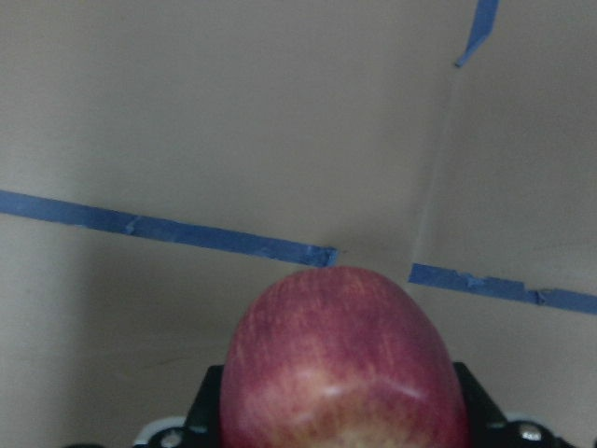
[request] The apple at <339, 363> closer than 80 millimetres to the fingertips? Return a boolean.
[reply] True
